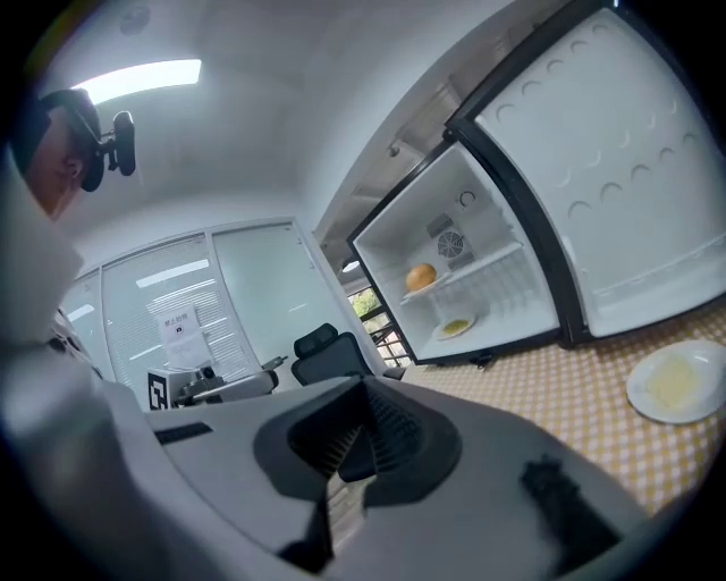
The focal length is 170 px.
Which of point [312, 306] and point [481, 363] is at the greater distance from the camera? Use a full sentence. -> Given point [312, 306] and point [481, 363], the farther one from the lens is point [312, 306].
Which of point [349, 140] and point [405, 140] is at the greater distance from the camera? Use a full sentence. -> Given point [349, 140] and point [405, 140], the farther one from the lens is point [405, 140].
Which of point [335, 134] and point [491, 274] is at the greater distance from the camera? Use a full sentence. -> Given point [335, 134] and point [491, 274], the farther one from the lens is point [335, 134].
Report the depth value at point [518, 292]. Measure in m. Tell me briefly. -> The image puts point [518, 292] at a depth of 0.41 meters.
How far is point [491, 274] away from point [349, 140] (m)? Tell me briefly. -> From point [491, 274] to point [349, 140] it is 1.59 meters.
